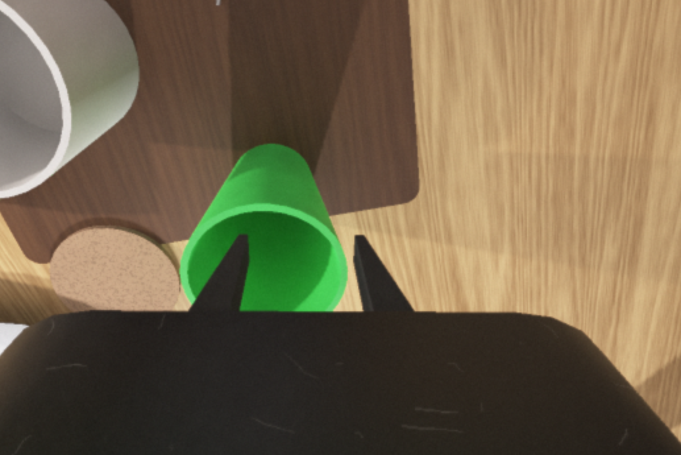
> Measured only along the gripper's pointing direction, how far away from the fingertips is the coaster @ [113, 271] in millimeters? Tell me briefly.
Estimated 101 mm.
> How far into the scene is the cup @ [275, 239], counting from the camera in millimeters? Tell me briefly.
That's 241 mm.
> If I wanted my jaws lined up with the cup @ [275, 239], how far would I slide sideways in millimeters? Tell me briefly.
Something like 15 mm left.
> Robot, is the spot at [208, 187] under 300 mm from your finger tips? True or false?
True
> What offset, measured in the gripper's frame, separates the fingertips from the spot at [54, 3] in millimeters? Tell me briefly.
The fingertips need to go 101 mm left, 84 mm up and 50 mm forward.
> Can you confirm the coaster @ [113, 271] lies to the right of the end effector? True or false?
False
